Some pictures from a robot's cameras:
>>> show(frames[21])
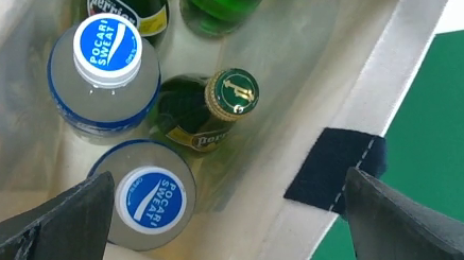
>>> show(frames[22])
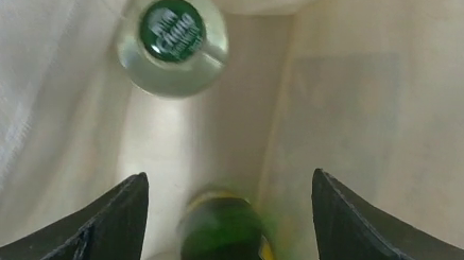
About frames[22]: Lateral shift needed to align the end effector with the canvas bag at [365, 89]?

The arm's lateral step to align the jaws with the canvas bag at [365, 89] is 0.076 m right.

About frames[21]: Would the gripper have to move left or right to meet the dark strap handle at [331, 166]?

To grasp the dark strap handle at [331, 166], the jaws have to slide right.

